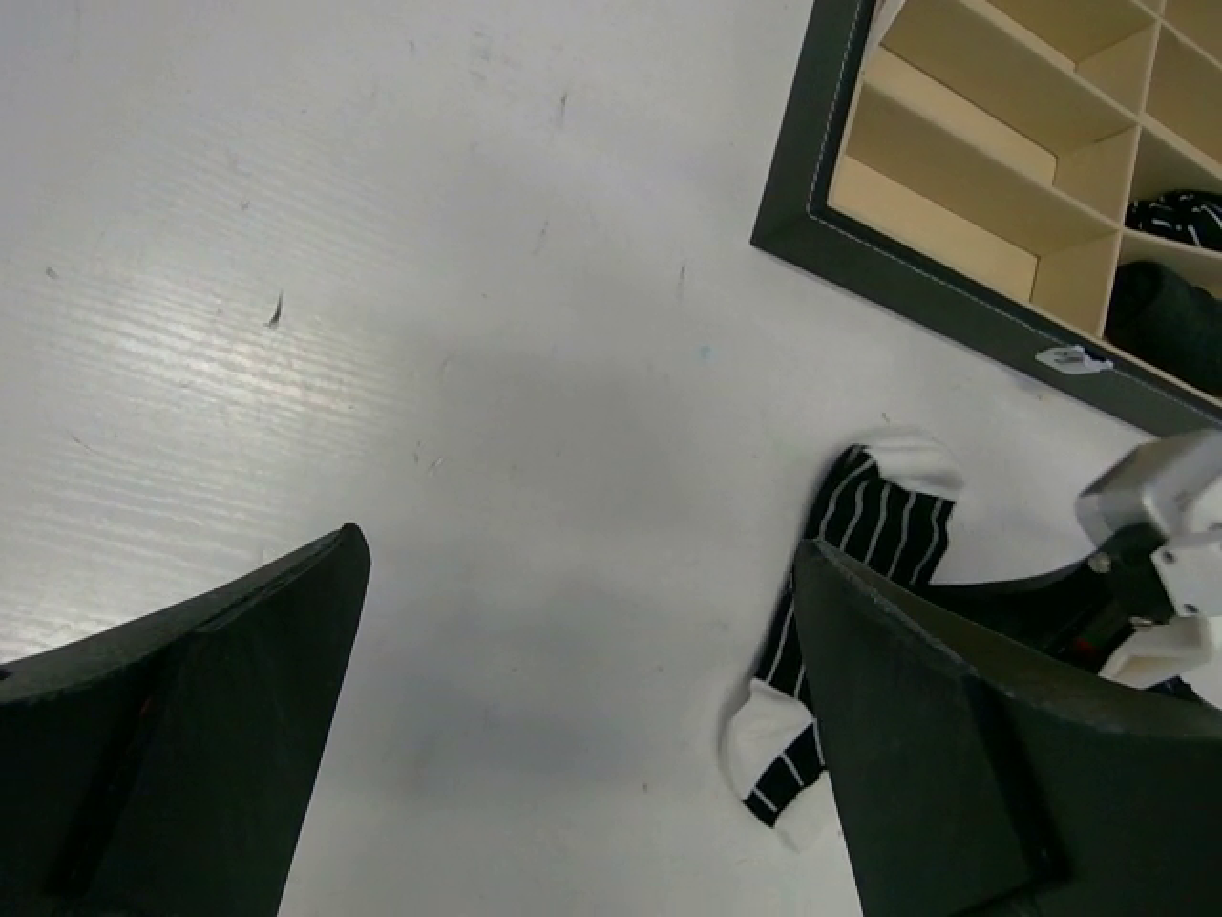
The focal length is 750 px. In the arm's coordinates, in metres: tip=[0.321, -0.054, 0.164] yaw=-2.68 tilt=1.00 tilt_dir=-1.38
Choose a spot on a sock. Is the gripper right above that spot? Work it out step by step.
Sock: at (884, 501)
Spot straight below the gripper: (445, 530)
Offset right in the image ≈ 0.207 m
Offset up in the image ≈ 0.014 m
Image right, in the arm's axes = (cos(yaw), sin(yaw)) = (cos(-2.68), sin(-2.68)) = (-0.895, -0.445)
Image up, in the arm's axes = (-sin(yaw), cos(yaw)) = (0.445, -0.895)
Move = offset right × image right + offset up × image up = 0.207 × (-0.895, -0.445) + 0.014 × (0.445, -0.895) = (-0.179, -0.105) m
Target = tip + move = (0.321, -0.054) + (-0.179, -0.105) = (0.142, -0.159) m
Length of the move = √((-0.179)² + (-0.105)²) = 0.208 m
Lined up (within 0.02 m)? 0.208 ≥ 0.02, so no
